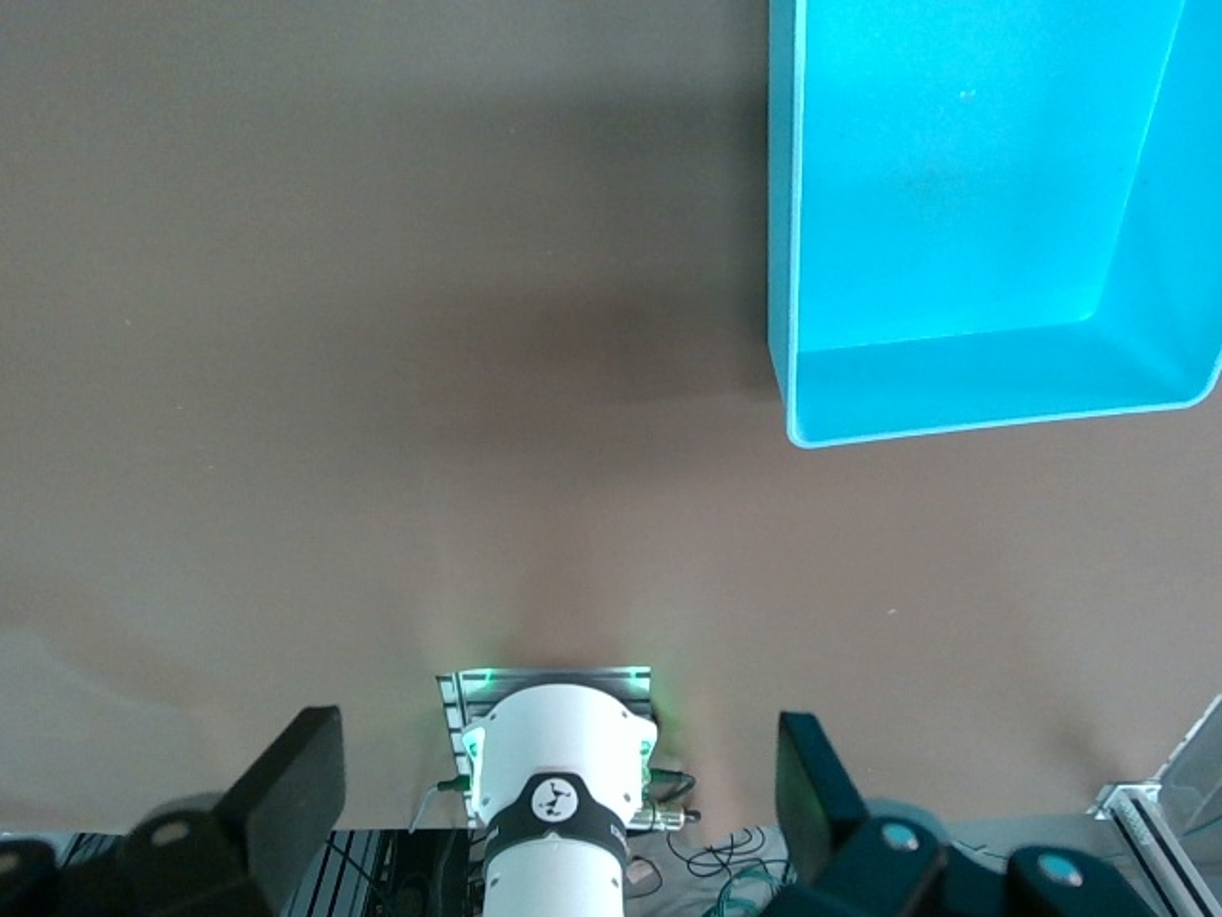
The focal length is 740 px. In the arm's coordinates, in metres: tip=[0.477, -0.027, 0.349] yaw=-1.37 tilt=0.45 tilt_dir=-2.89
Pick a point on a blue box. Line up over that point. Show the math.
Blue box: at (995, 172)
Where the gripper would land: (575, 252)
Offset right in the picture: about 0.251 m
Offset up in the picture: about 0.047 m
Picture right, in the arm's axes = (cos(yaw), sin(yaw)) = (cos(-1.37), sin(-1.37)) = (0.199, -0.980)
Picture up, in the arm's axes = (-sin(yaw), cos(yaw)) = (0.980, 0.199)
Move = offset right * picture right + offset up * picture up = 0.251 * (0.199, -0.980) + 0.047 * (0.980, 0.199) = (0.096, -0.237) m
New position = tip + move = (0.477, -0.027) + (0.096, -0.237) = (0.573, -0.264) m
Distance to move = sqrt(0.096^2 + (-0.237)^2) = 0.256 m
Lined up to begin with (within 0.02 m)? 0.256 >= 0.02, so no
